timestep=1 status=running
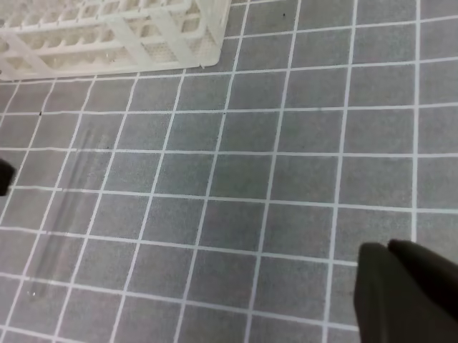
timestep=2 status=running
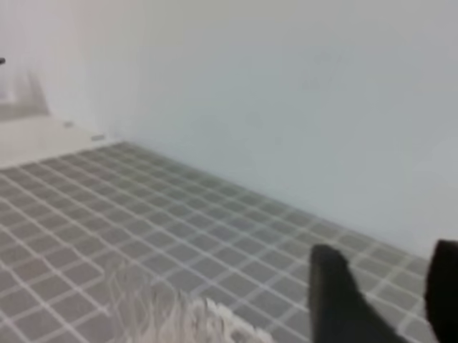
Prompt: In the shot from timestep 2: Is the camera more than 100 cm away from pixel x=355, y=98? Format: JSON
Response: {"estimate": false}

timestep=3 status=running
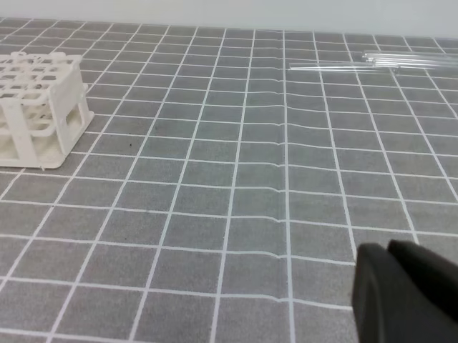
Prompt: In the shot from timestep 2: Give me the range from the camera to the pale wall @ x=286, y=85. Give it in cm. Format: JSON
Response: {"estimate_cm": 66.3}

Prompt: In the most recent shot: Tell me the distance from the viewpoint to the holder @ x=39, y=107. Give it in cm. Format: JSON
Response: {"estimate_cm": 36.6}

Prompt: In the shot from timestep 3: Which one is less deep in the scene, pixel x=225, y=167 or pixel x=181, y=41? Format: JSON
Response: {"estimate": "pixel x=225, y=167"}

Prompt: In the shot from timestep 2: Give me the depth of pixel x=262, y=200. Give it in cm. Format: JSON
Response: {"estimate_cm": 73.1}

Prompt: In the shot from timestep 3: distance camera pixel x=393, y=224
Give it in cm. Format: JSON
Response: {"estimate_cm": 33.8}

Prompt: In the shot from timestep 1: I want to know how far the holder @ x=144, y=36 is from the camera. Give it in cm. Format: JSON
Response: {"estimate_cm": 35.8}

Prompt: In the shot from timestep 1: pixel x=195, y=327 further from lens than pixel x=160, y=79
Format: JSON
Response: {"estimate": false}

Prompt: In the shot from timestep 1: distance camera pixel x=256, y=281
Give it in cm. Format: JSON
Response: {"estimate_cm": 28.8}

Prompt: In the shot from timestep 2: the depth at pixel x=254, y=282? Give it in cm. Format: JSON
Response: {"estimate_cm": 51.5}

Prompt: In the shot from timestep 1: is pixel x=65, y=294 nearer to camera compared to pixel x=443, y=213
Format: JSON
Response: {"estimate": false}

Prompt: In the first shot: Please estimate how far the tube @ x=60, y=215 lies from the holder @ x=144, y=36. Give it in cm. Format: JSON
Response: {"estimate_cm": 16.3}

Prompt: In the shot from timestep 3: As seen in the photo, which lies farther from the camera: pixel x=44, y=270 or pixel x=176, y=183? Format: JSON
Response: {"estimate": "pixel x=176, y=183"}

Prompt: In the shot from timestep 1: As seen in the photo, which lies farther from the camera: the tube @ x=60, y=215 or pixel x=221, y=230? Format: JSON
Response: {"estimate": "tube @ x=60, y=215"}

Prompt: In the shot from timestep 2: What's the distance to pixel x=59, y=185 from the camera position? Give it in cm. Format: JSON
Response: {"estimate_cm": 74.1}

